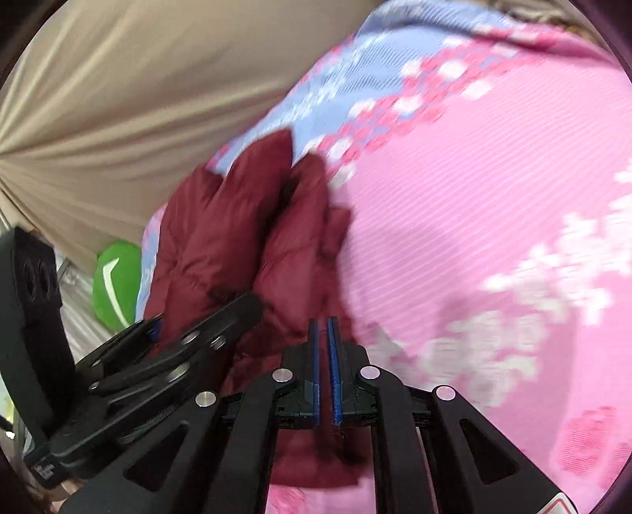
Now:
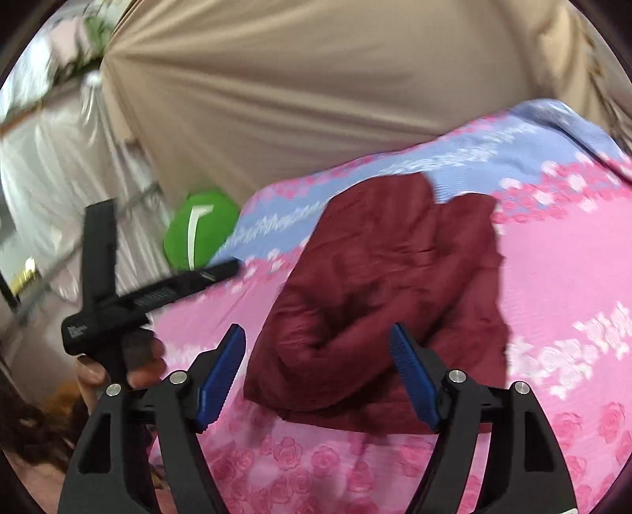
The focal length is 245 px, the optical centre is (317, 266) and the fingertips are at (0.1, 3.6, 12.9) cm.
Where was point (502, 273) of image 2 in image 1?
[352, 234]
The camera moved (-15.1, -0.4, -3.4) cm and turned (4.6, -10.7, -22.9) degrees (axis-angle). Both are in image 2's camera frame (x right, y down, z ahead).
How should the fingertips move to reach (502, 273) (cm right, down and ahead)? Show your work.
In image 1: (352, 234)
Lens distortion: too large to triangulate
Depth: about 24.4 cm
Right of the camera: about 23.5 cm
Down from the camera: about 0.9 cm
Offset = (right, down, depth) - fingertips = (23.5, 0.9, 24.4) - (0.1, 3.6, 12.9) = (23.4, -2.7, 11.5) cm
Is that point where the fingertips would close? no
